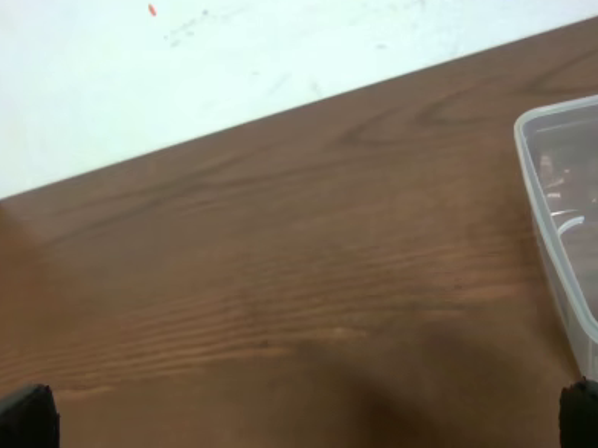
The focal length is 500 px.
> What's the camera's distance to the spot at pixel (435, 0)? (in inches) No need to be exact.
Approx. 21 inches.
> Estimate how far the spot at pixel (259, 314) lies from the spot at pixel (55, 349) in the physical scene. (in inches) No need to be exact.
Approx. 8 inches.
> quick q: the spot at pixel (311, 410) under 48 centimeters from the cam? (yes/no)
Yes.
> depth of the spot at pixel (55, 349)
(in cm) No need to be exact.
Approx. 48 centimeters.
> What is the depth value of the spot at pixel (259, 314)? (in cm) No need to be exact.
Approx. 43 centimeters.
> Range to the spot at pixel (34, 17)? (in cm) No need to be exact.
Approx. 57 centimeters.
